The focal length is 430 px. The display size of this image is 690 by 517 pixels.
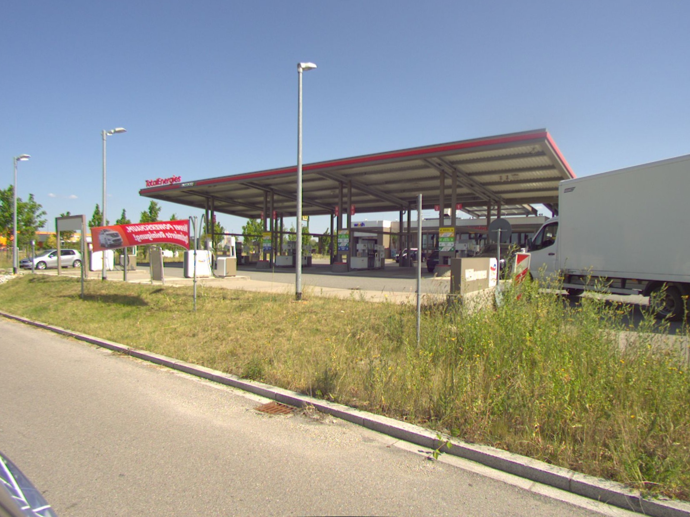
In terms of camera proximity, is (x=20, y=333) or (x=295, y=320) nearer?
(x=295, y=320)

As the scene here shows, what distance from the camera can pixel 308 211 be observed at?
40.6 meters

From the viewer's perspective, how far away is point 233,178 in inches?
1161

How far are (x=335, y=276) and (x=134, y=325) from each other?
15271 millimetres

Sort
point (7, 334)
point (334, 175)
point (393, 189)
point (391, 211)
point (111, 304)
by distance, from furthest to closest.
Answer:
point (391, 211) → point (393, 189) → point (334, 175) → point (111, 304) → point (7, 334)

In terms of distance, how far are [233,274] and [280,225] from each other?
24040 millimetres

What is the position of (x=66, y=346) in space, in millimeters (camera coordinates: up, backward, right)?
(-1554, -7857, -5065)

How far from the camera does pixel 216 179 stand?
30.3 meters

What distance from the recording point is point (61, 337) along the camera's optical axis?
8627 mm

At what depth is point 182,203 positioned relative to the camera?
131 ft

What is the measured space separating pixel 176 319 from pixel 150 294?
3.06 metres

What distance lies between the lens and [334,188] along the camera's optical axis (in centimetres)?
3028

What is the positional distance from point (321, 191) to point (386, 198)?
472cm

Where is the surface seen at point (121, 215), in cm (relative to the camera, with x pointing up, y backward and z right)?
(508, -5190, -2679)

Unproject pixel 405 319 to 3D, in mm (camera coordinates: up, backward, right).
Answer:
(-951, -6934, 974)

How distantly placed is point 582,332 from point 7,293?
63.2 feet

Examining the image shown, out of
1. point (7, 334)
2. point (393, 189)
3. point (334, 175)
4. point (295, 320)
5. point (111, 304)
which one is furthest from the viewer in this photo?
point (393, 189)

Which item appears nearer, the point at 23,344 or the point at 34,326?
the point at 23,344

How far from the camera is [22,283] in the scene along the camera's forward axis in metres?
17.3

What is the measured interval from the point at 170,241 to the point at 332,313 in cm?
523

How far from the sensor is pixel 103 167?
14.3 metres

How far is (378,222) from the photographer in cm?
5011

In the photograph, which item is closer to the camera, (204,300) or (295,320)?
(295,320)
